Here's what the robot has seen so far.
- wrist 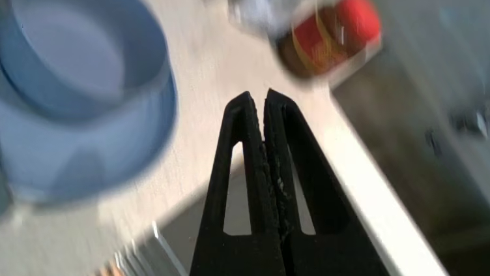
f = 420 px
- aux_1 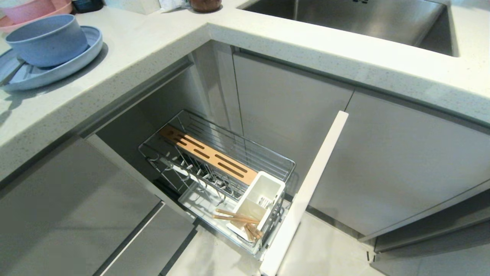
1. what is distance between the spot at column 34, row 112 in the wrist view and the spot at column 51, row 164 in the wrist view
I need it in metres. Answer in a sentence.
As the crow flies, the spot at column 34, row 112 in the wrist view to the spot at column 51, row 164 in the wrist view is 0.04 m.
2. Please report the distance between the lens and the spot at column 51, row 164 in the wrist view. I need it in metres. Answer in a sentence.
The spot at column 51, row 164 in the wrist view appears at a camera distance of 0.27 m.
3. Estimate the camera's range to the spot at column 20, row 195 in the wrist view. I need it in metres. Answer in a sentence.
The spot at column 20, row 195 in the wrist view is at a depth of 0.25 m.
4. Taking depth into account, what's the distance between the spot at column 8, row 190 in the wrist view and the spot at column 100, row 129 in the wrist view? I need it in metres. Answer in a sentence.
The spot at column 8, row 190 in the wrist view and the spot at column 100, row 129 in the wrist view sit about 0.08 m from each other.
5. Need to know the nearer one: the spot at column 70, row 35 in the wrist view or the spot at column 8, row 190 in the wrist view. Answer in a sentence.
Measured from the camera, the closer of the spot at column 70, row 35 in the wrist view and the spot at column 8, row 190 in the wrist view is the spot at column 8, row 190 in the wrist view.
